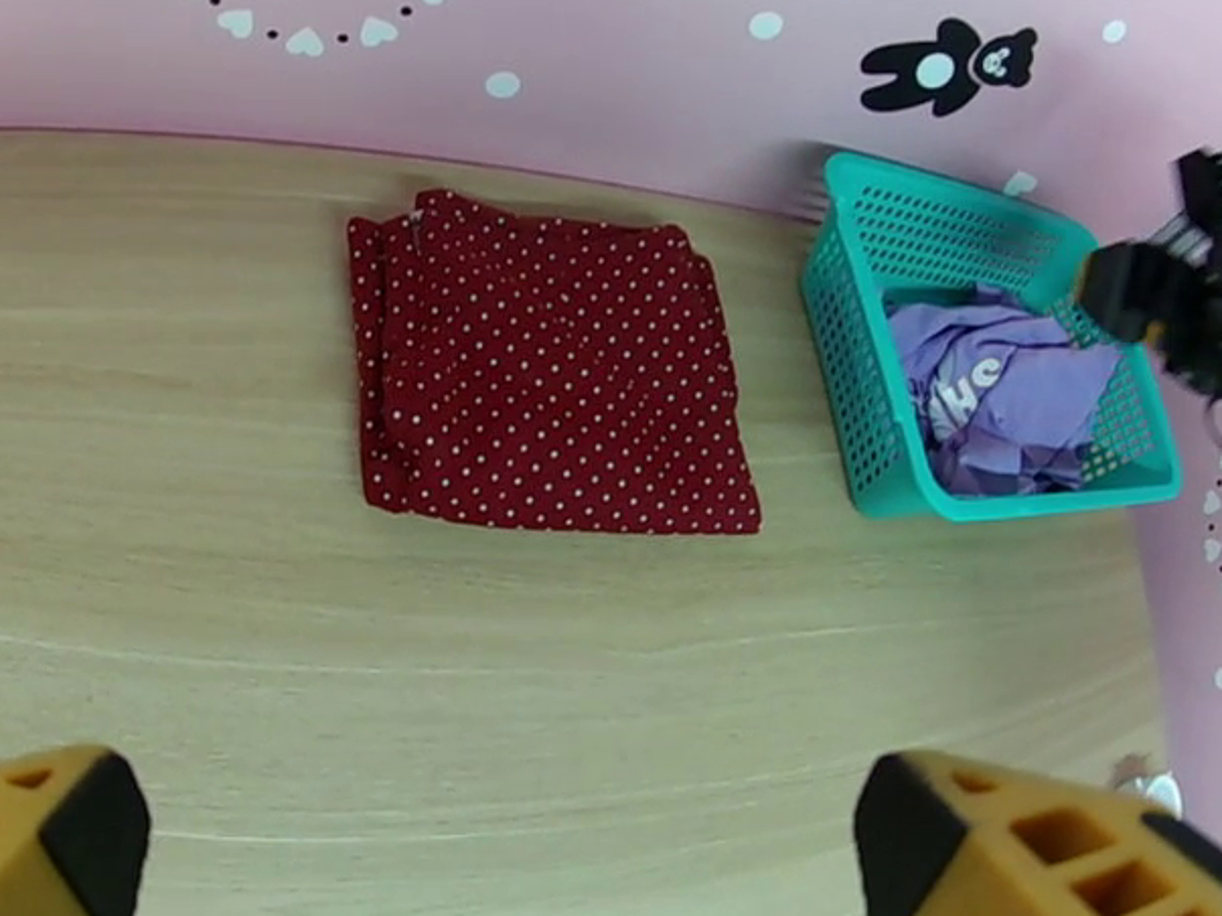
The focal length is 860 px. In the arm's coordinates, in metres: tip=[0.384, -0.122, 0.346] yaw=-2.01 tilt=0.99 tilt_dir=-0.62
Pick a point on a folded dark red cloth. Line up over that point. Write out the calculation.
Folded dark red cloth: pixel (556, 367)
Going straight down, the gripper lands at: (309, 800)
Gap right in the picture ≈ 0.117 m
Gap up in the picture ≈ 0.233 m
Picture right, in the arm's axes = (cos(yaw), sin(yaw)) = (cos(-2.01), sin(-2.01)) = (-0.425, -0.905)
Picture up, in the arm's axes = (-sin(yaw), cos(yaw)) = (0.905, -0.425)
Move = gap right × picture right + gap up × picture up = 0.117 × (-0.425, -0.905) + 0.233 × (0.905, -0.425) = (0.161, -0.205) m
Target = tip + move = (0.384, -0.122) + (0.161, -0.205) = (0.545, -0.327) m
Distance to move = √(0.161² + (-0.205)²) = 0.261 m
Already lined up (within 0.02 m)? 0.261 ≥ 0.02, so no
